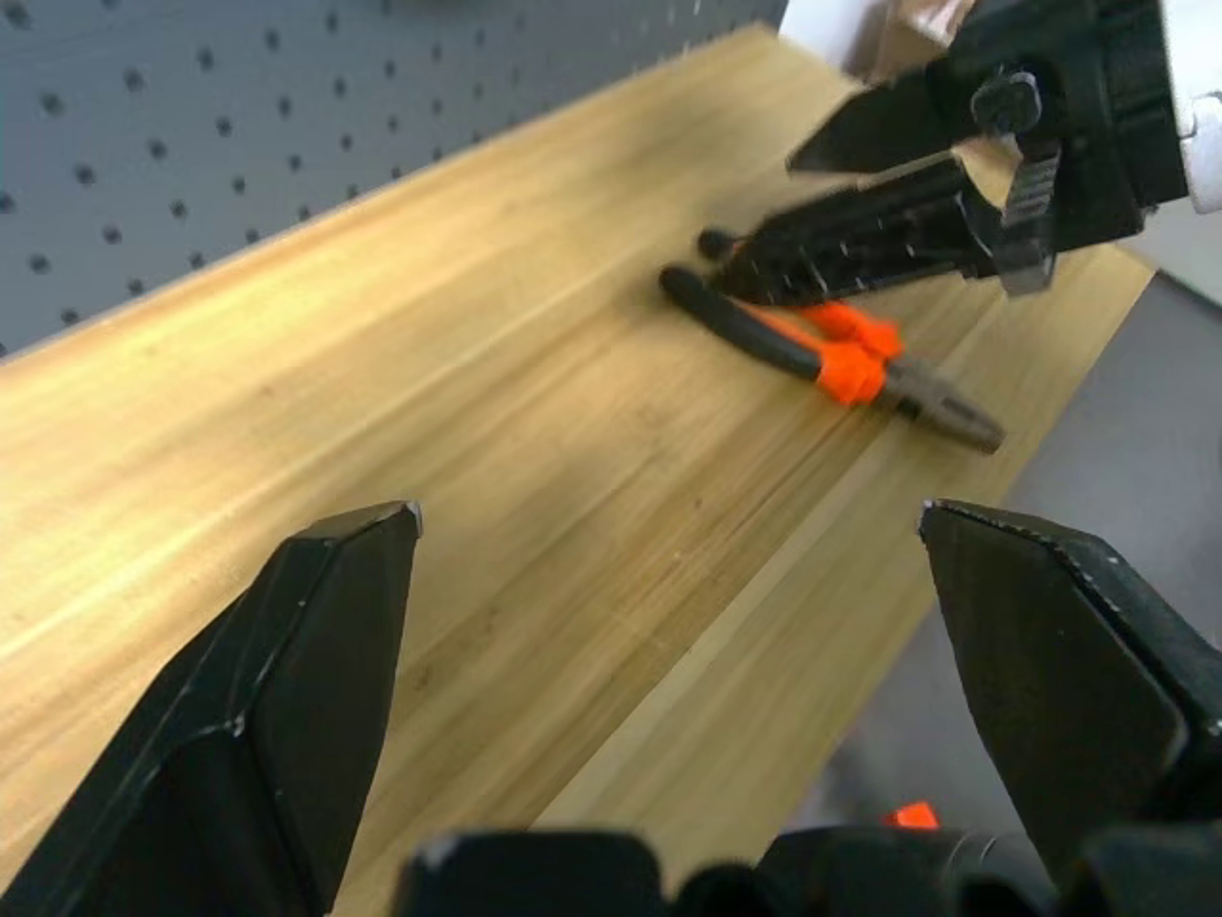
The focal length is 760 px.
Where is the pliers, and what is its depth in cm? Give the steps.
Position in the image: (863, 367)
Opposite edges: (661, 279), (979, 409)
Size in pixels = √((979 - 661)² + (409 - 279)²) = 344 px
Actual size ≈ 14.3 cm
Distance from the camera = focal length × actual size / size in pixels = 760 × 14.3 / 344 = 31.6 cm
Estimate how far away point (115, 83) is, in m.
0.225
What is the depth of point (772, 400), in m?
0.314
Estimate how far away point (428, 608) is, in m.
0.240
